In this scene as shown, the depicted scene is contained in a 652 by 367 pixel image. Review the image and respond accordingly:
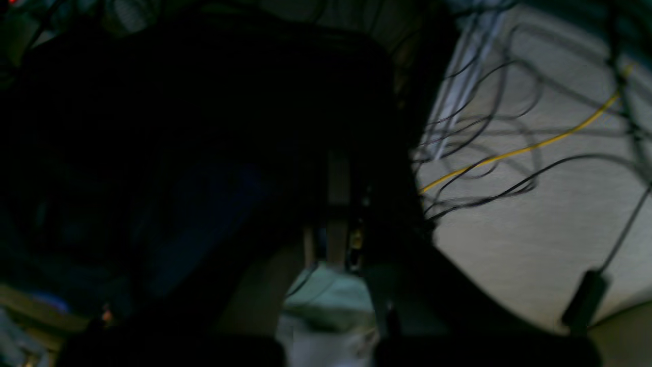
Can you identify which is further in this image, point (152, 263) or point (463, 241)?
point (463, 241)

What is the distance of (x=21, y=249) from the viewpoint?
0.204 m

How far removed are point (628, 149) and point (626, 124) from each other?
0.083m

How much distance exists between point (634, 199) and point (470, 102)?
593mm

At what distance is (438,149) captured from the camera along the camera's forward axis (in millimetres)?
671

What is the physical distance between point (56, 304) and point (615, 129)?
40.54 inches

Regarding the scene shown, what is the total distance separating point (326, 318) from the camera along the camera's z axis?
0.256 meters

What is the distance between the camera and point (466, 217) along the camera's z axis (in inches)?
34.84

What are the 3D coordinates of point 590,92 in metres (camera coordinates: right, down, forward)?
(0.559, -0.204, 0.588)

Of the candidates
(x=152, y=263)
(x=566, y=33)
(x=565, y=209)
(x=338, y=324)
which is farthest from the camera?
(x=565, y=209)

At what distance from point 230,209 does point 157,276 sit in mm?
67

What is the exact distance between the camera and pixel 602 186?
0.746m

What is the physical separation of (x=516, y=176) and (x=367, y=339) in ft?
2.283

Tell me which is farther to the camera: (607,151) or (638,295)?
(638,295)

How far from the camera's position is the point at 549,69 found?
0.567 metres

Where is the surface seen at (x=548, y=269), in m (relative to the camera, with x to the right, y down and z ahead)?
(0.788, 0.304, 0.997)

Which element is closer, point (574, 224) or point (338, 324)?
point (338, 324)

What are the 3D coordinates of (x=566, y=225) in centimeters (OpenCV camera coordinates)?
(73.5, 12.1, 85.6)

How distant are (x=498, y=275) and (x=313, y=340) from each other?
1053 mm

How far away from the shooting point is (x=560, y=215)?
32.88 inches

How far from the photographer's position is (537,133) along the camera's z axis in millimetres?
661

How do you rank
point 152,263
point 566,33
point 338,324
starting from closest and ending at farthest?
point 152,263, point 338,324, point 566,33

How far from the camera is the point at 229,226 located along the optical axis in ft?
0.642
